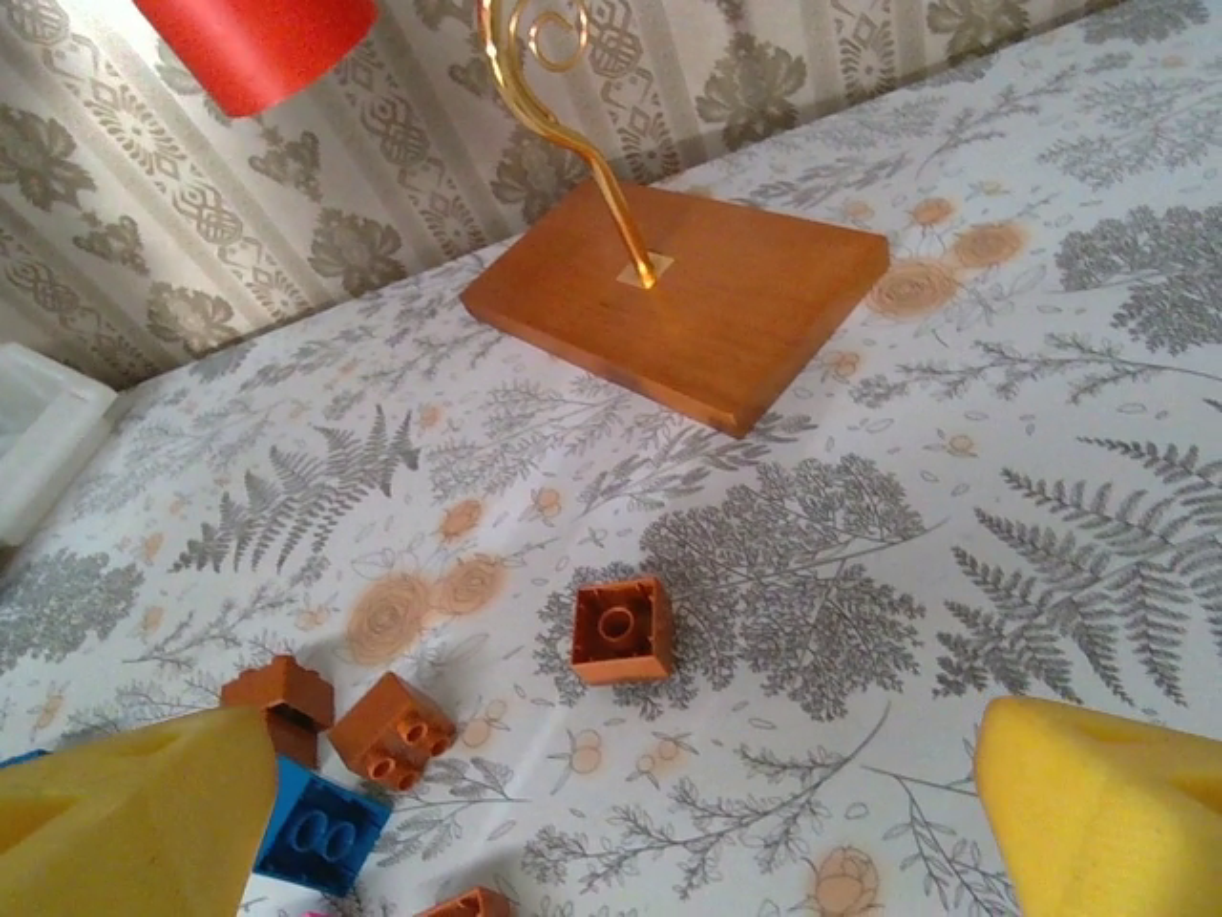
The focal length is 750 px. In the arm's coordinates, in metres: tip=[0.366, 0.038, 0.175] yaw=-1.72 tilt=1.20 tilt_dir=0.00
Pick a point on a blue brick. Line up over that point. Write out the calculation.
Blue brick: pixel (325, 826)
Spot straight below the gripper: below the image
Gap right in the image ≈ -0.155 m
Gap up in the image ≈ 0.039 m
Image right, in the arm's axes = (cos(yaw), sin(yaw)) = (cos(-1.72), sin(-1.72)) = (-0.149, -0.989)
Image up, in the arm's axes = (-sin(yaw), cos(yaw)) = (0.989, -0.149)
Move = gap right · image right + gap up · image up = -0.155 · (-0.149, -0.989) + 0.039 · (0.989, -0.149) = (0.062, 0.147) m
Target = tip + move = (0.366, 0.038) + (0.062, 0.147) = (0.428, 0.185) m
Distance to move = √(0.062² + 0.147²) = 0.160 m
Lined up to begin with (within 0.02 m)? 0.160 ≥ 0.02, so no
